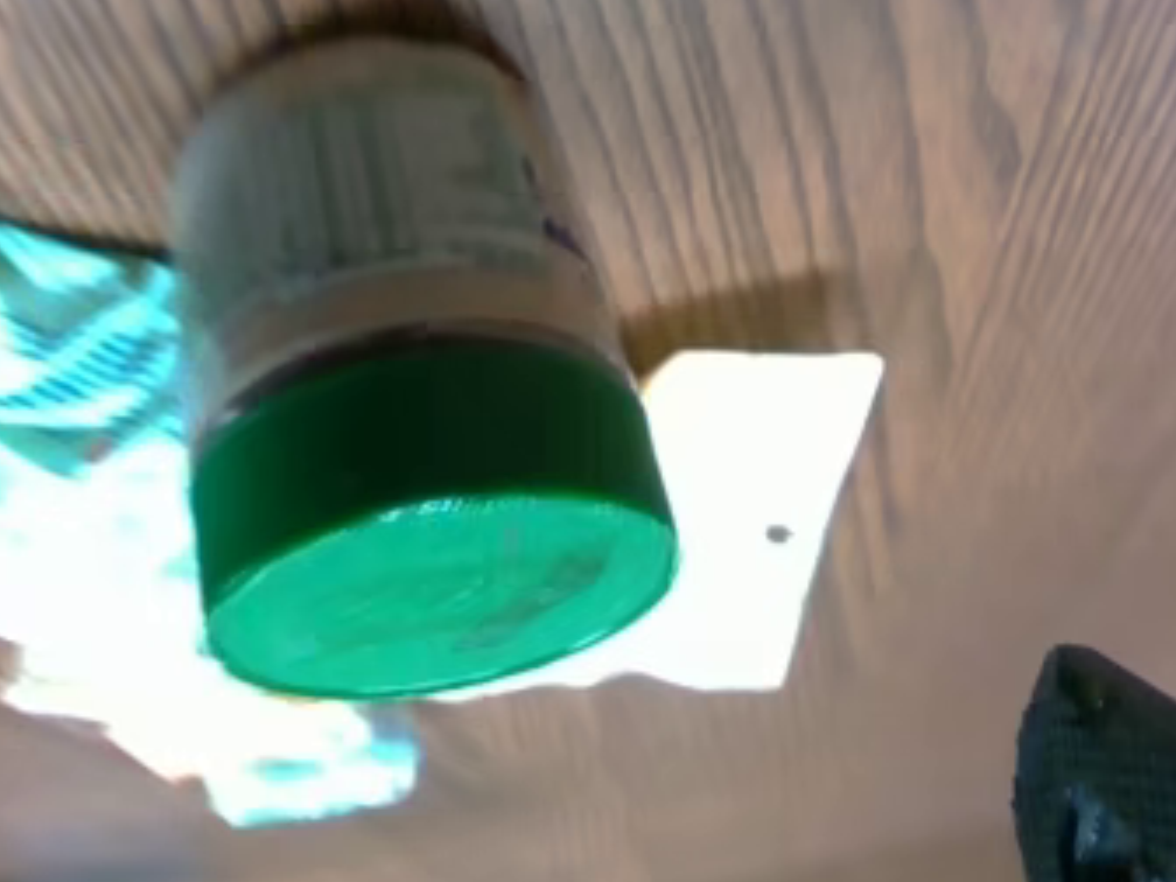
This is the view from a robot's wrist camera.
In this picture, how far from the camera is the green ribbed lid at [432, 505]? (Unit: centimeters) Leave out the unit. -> 13.1
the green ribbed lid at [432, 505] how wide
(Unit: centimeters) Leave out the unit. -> 5.9
